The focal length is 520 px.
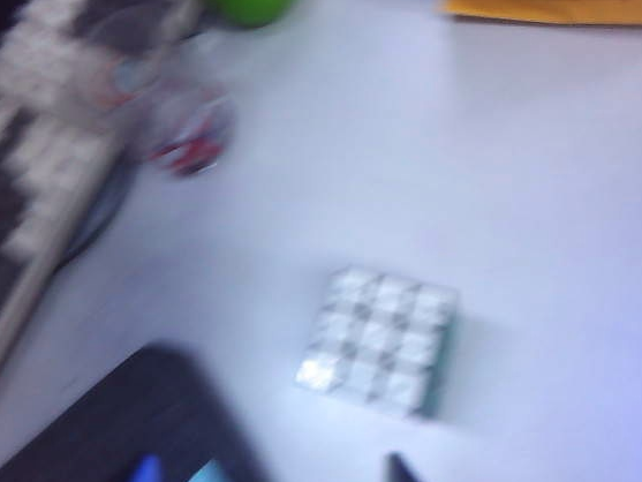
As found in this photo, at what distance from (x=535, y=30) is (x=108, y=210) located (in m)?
0.326

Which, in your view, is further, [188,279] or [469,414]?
[188,279]

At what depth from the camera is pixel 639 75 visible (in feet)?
1.023

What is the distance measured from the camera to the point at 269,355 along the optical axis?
324 mm

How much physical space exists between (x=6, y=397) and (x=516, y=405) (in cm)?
34.6

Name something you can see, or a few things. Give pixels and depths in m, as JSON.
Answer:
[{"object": "cube", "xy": [380, 343], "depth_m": 0.246}]

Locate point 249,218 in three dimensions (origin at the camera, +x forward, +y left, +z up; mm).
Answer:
(365, 50, 16)

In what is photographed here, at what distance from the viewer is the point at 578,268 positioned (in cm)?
28.5

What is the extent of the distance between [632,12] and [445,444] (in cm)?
27.3

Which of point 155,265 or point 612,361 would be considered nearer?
point 612,361

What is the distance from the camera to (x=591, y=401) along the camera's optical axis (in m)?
0.261

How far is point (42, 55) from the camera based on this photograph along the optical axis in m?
0.420

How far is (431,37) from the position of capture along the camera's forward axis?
0.370 m

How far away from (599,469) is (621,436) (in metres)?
0.019

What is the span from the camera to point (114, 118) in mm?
325

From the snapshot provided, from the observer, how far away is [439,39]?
0.367 m

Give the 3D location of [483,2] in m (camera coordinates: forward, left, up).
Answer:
(0.351, -0.107, 0.157)

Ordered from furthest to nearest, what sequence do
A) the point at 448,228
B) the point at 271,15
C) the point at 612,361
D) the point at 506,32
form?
the point at 271,15 → the point at 506,32 → the point at 448,228 → the point at 612,361
